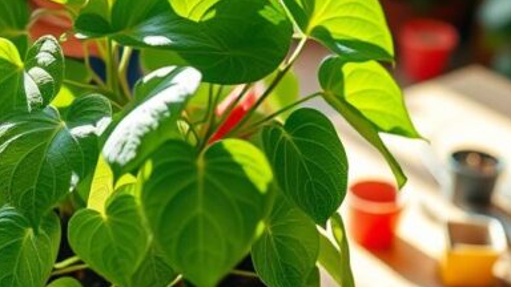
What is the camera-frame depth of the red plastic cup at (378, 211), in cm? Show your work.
Edges: (376, 178), (376, 254)
True size across the line of sight ≈ 8.2 cm
Size in pixels = 254 − 178 = 76 px
Focal length ≈ 1110 px
Distance = focal length × true size ÷ size in pixels = 1110 × 8.2 ÷ 76 = 119.8 cm
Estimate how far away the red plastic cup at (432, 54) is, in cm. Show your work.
Edges: (424, 17), (424, 81)
True size across the line of sight ≈ 13.4 cm
Size in pixels = 81 − 17 = 64 px
Distance = focal length × true size ÷ size in pixels = 1110 × 13.4 ÷ 64 = 232.4 cm
